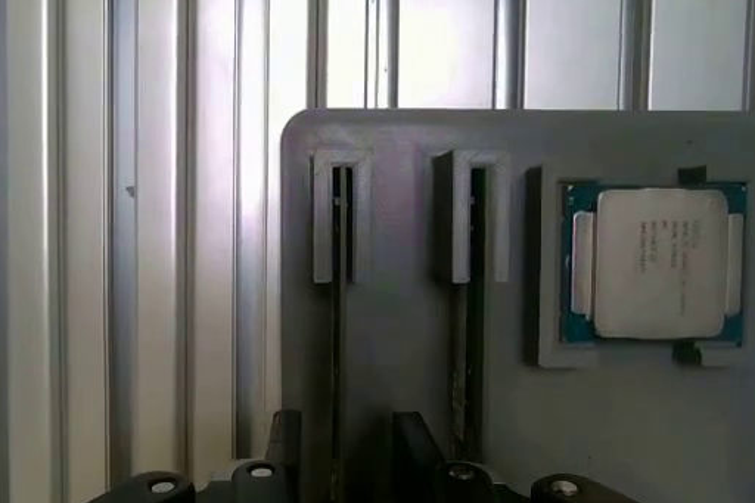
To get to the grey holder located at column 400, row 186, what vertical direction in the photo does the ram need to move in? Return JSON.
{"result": "up"}
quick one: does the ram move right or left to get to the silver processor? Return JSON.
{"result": "right"}
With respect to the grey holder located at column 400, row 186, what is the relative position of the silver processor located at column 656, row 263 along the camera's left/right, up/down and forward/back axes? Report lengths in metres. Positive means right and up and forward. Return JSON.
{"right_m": 0.070, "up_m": -0.023, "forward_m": -0.012}
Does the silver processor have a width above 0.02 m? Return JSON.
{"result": true}
